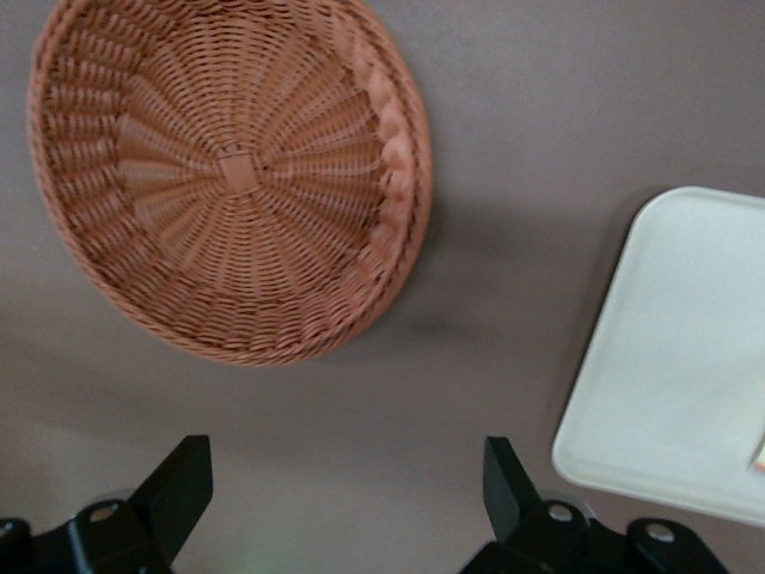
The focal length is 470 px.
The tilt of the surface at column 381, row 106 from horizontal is 60°.
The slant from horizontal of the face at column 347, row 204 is 2°.
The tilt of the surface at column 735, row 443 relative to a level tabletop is 0°.
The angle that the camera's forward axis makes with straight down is 21°.
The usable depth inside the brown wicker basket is 1.8 inches.
